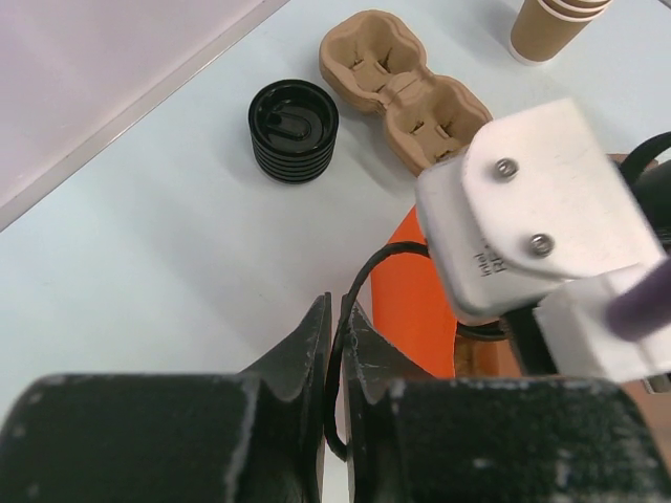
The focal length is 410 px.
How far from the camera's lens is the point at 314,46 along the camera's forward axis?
51.5 centimetres

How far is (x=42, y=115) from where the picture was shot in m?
0.415

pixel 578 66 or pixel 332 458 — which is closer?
pixel 332 458

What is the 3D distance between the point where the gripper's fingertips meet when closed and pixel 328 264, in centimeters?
30.3

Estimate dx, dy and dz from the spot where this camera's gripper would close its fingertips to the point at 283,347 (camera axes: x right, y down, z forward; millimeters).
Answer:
(-11, 4, -54)

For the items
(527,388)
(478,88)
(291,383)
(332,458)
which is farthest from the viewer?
(478,88)

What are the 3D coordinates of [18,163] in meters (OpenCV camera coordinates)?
(-0.343, -0.097, 0.433)

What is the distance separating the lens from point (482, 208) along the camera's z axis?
9.8cm

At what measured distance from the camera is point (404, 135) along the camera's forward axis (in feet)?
1.395

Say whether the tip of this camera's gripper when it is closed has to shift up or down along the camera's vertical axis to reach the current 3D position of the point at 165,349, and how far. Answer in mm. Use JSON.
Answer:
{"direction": "down", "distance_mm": 80}

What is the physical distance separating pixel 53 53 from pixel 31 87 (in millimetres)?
39

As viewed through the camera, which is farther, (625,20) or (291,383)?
(625,20)

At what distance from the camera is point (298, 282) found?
1.463 feet

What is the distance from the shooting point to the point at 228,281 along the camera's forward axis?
44.1 centimetres

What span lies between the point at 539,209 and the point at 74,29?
1.486 feet

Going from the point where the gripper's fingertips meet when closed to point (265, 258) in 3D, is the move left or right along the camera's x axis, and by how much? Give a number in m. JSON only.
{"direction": "left", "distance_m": 0.078}

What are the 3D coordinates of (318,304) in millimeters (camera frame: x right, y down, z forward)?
(-7, 16, 134)

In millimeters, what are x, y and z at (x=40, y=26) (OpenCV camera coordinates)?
(-260, -198, 353)

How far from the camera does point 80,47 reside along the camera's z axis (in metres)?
0.393

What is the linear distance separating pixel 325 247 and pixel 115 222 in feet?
0.760

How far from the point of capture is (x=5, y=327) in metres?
0.414

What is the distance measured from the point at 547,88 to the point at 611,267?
0.531 meters

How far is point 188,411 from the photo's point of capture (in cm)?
3.3

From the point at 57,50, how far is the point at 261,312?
316 mm

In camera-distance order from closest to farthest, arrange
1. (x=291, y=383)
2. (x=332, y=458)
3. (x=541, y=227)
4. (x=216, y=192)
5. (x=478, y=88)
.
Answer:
(x=291, y=383) → (x=541, y=227) → (x=332, y=458) → (x=216, y=192) → (x=478, y=88)

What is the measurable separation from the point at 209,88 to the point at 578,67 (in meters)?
0.476

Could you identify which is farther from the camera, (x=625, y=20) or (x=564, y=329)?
(x=625, y=20)
